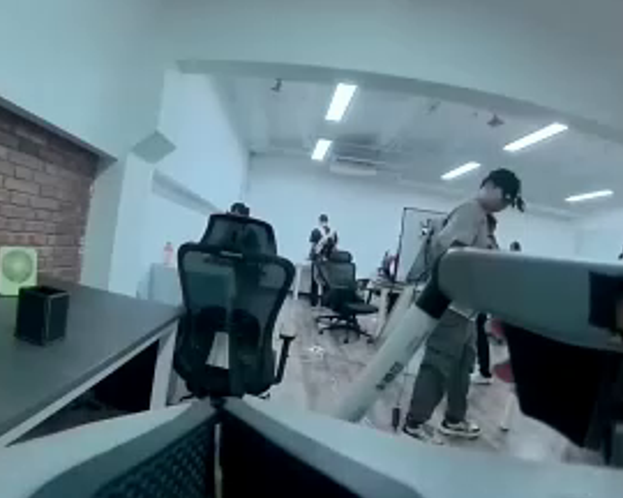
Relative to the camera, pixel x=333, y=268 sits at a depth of 5.02 m.
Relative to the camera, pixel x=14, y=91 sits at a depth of 0.87 m.
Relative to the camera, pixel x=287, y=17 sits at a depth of 1.94 m.
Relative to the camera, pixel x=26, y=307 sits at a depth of 0.61 m.
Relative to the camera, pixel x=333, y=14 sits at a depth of 1.95 m.
